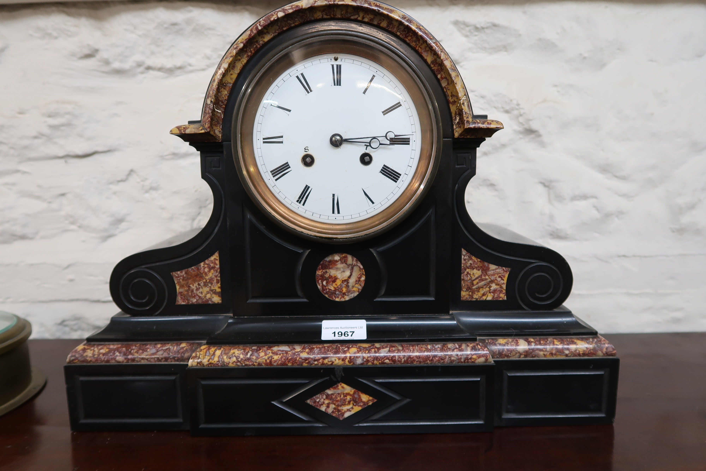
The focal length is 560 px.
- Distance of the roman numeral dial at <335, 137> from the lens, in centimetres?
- Estimated at 47.3 cm.
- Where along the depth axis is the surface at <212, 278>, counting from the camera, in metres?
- It's 0.502 m away.
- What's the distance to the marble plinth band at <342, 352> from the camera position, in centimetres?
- It's 46.0 cm away.
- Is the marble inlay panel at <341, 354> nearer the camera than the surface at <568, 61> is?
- Yes
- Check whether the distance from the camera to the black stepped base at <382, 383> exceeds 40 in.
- No
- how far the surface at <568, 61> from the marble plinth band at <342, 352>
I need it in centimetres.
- Close to 44.7 cm.
